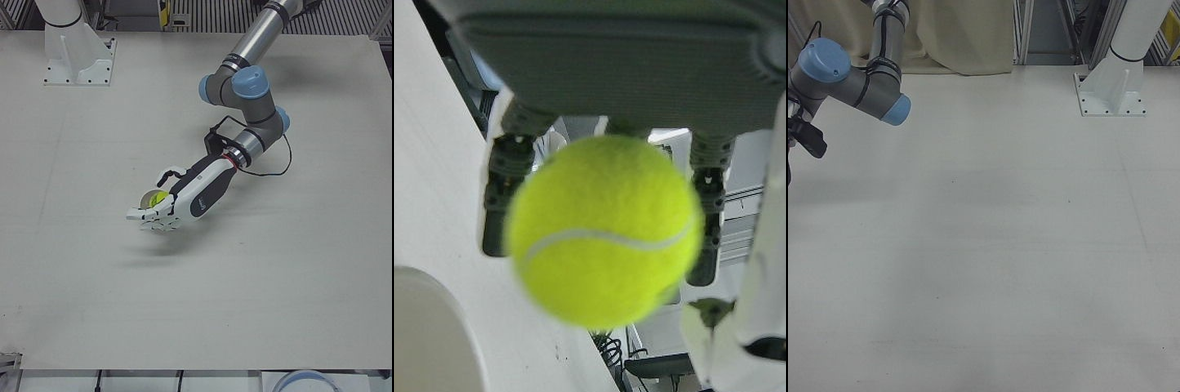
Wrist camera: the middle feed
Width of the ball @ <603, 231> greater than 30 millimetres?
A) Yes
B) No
A) Yes
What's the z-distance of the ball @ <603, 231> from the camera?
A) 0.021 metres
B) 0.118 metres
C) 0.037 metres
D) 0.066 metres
B) 0.118 metres
